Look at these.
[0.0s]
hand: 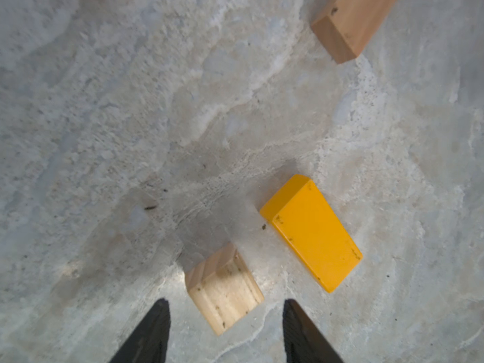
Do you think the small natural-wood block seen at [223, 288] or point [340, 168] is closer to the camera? the small natural-wood block seen at [223, 288]
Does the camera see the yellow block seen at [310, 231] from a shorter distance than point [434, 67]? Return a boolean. true
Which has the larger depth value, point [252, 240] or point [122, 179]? point [252, 240]
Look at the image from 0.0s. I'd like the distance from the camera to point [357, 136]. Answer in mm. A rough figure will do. 135 mm
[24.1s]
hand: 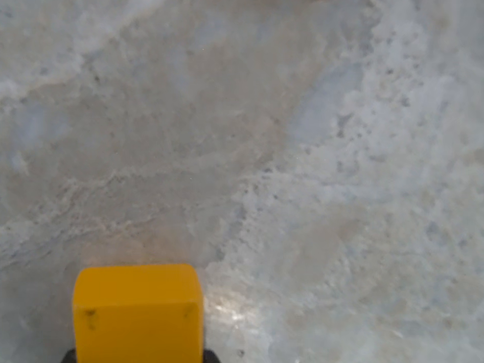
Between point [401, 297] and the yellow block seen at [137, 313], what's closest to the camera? the yellow block seen at [137, 313]
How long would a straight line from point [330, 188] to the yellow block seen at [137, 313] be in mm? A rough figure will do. 55 mm
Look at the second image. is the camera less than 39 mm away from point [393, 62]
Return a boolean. false
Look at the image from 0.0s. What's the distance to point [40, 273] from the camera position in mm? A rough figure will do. 91 mm
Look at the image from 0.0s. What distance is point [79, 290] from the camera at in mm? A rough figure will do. 97 mm
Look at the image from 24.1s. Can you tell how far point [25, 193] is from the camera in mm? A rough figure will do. 70 mm
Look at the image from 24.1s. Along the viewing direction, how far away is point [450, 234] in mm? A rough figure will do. 111 mm
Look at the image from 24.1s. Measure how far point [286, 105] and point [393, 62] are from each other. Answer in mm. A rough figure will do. 25 mm
